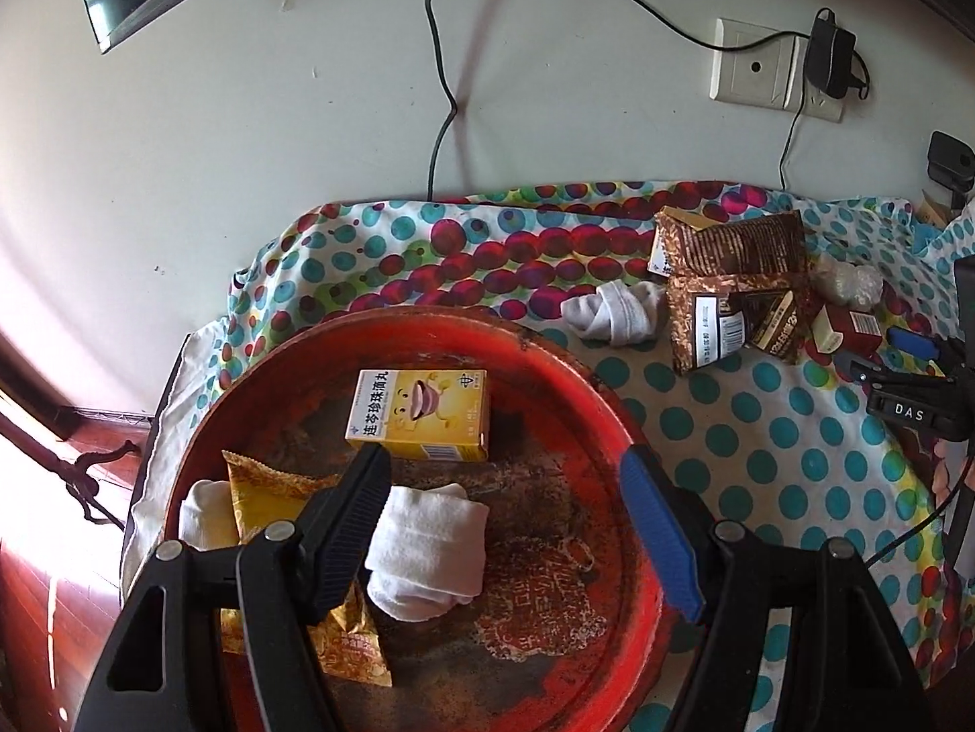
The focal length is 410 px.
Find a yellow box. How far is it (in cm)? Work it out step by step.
Location: (421, 417)
Opposite edges: (417, 370), (417, 457)
Apparent span = 457 - 370 = 87 px
Real span ≈ 5.5 cm
Depth = focal length · real span / apparent span = 410 · 5.5 / 87 = 25.9 cm
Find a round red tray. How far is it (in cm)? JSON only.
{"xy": [566, 363], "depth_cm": 24.4}
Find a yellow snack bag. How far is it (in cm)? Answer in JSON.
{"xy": [270, 491], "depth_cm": 21.3}
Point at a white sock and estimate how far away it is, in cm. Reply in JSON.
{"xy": [616, 313], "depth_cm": 26.9}
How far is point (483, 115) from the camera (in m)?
0.343
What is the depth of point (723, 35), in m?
0.253
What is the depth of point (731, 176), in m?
0.379
